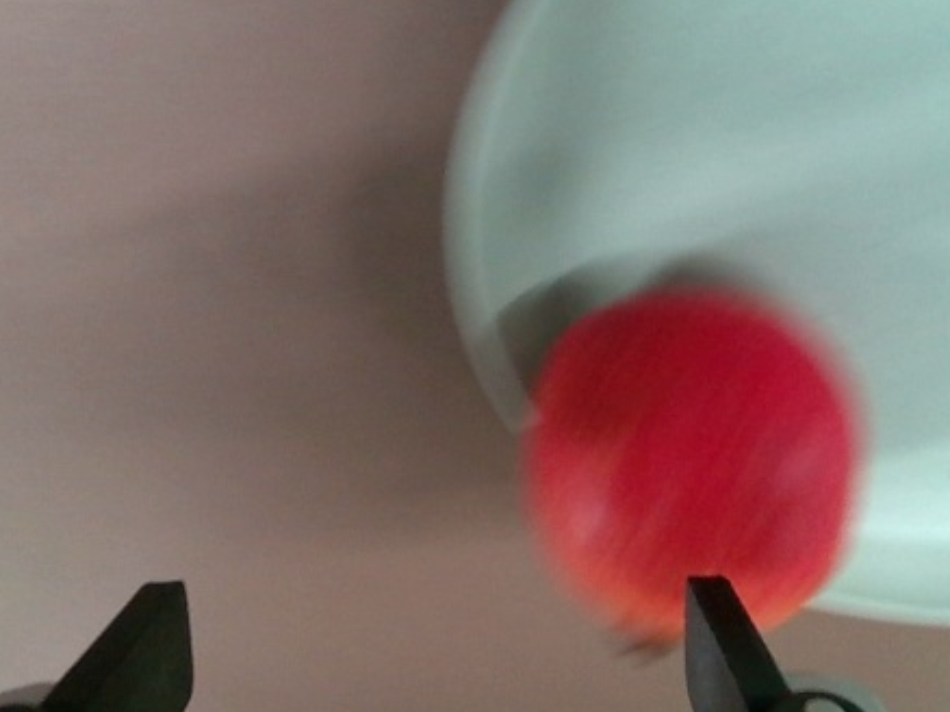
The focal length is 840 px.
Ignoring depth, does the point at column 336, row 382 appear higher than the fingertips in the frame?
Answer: yes
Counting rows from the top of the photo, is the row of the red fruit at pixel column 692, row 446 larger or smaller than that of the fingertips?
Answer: smaller
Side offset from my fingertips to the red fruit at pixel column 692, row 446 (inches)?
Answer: 2.0 inches right
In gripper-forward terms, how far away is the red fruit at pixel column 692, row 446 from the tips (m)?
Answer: 0.007 metres
